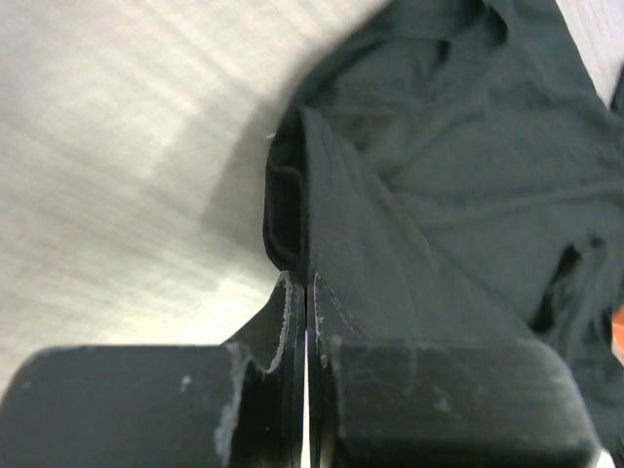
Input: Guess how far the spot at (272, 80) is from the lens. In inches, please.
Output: 7.8 in.
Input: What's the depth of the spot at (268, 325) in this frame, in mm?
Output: 92 mm.
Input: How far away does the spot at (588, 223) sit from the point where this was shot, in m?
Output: 0.443 m.
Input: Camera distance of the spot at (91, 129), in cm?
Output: 15.4 cm.
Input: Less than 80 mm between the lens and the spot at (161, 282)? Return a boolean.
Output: False
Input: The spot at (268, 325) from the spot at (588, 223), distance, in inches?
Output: 19.1 in.
